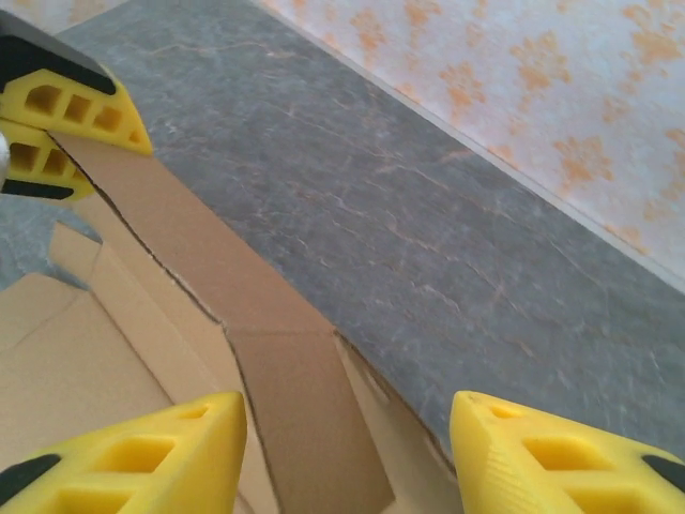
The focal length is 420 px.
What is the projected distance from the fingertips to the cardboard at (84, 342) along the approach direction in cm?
21.4
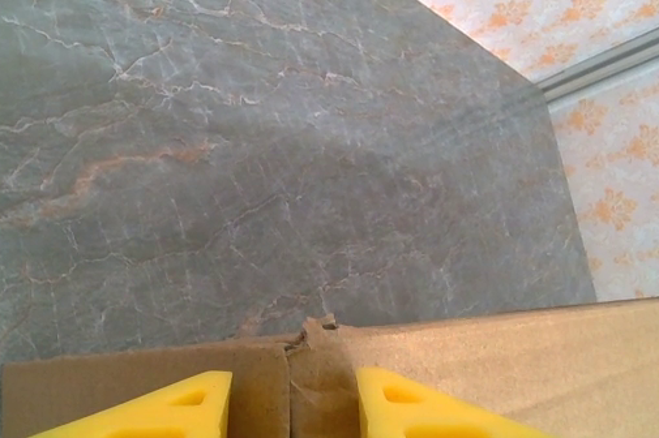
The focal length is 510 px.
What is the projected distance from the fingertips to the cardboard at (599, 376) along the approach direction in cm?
6.9
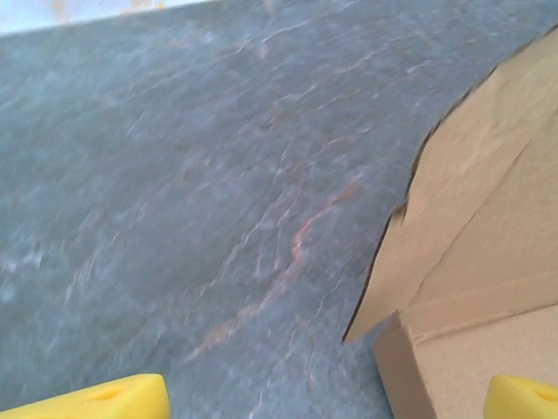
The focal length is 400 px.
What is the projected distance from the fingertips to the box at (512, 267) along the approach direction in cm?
10.3
